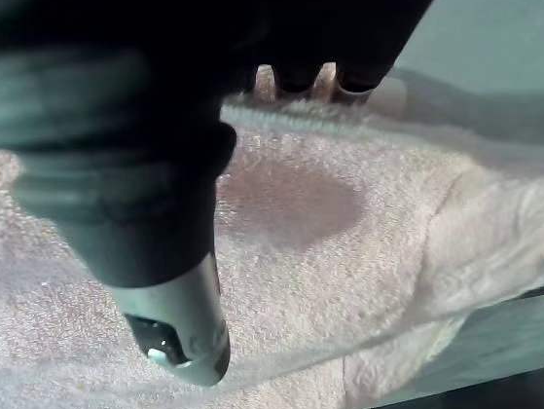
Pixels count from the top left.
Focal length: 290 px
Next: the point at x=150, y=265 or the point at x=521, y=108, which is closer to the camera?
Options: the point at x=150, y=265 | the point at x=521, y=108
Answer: the point at x=150, y=265
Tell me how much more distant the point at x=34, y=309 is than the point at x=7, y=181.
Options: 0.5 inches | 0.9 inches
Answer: 0.9 inches
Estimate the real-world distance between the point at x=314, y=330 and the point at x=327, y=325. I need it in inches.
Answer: 0.4 inches
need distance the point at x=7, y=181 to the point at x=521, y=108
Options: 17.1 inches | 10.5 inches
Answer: 10.5 inches
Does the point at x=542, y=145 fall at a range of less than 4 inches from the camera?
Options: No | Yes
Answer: No
